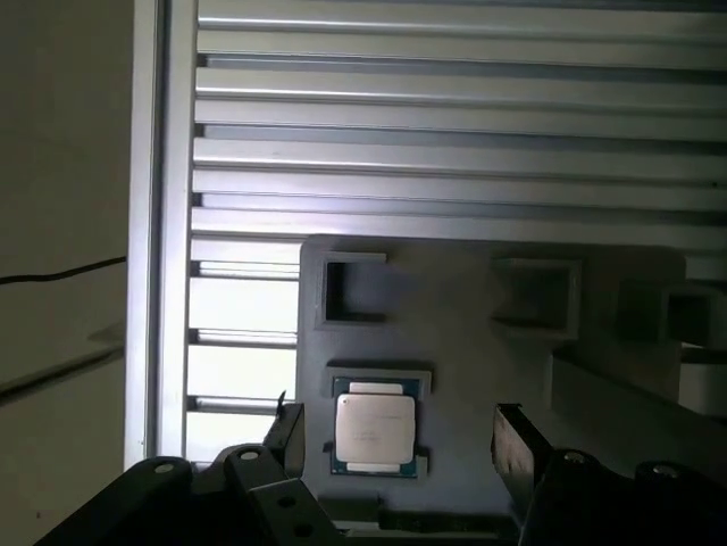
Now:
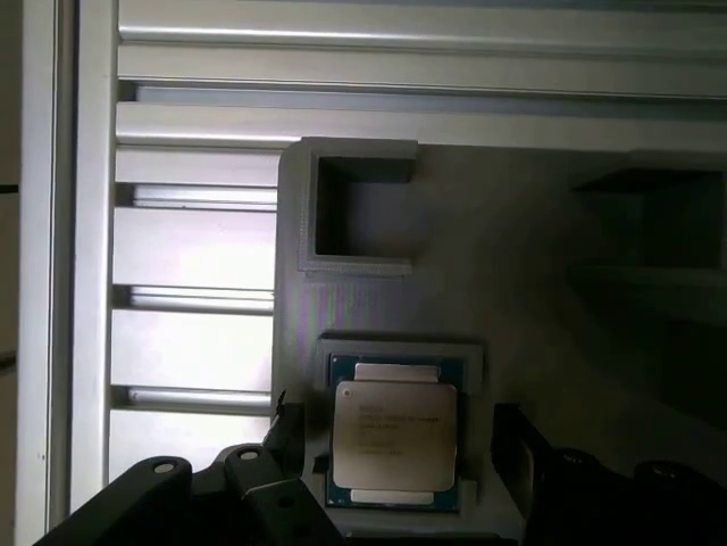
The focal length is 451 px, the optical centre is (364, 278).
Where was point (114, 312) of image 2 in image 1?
[189, 347]
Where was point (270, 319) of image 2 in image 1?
[295, 352]
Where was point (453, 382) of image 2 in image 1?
[412, 395]
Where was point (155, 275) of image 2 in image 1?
[216, 322]
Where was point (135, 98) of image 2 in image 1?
[203, 203]
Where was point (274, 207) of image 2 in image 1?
[296, 276]
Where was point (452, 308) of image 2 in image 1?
[414, 345]
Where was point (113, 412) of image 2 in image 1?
[188, 413]
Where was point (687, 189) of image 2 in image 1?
[556, 275]
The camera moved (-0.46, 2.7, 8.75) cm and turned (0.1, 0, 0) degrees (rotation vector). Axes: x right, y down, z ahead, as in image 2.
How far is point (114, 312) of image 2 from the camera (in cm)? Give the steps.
Match in image 1: (189, 347)
Lens distortion: small
With the camera's turn undone = (189, 347) rotated by (-0.1, 0, 0) degrees = (189, 348)
Parallax in x = 189 − 114 = 75 px
Pixels from centre = 189 − 364 = -175 px
Depth = (focal length × move right − pixels from centre × move ahead) ÷ parallax = (451 × (-0.46) − (-175) × 8.75) ÷ 75 = (-207.46 − (-1531.25)) ÷ 75 = 1323.79 ÷ 75 = 17.7 cm
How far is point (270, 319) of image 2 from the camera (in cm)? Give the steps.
Match in image 1: (295, 352)
Lens distortion: small
With the camera's turn undone = (295, 352) rotated by (-0.1, 0, 0) degrees = (295, 353)
Parallax in y = 353 − 319 = 34 px
Pixels from centre = 353 − 278 = 75 px
Depth = (focal length × move down − pixels from centre × move ahead) ÷ parallax = (451 × 2.7 − 75 × 8.75) ÷ 34 = (1217.7 − 656.25) ÷ 34 = 561.45 ÷ 34 = 16.5 cm
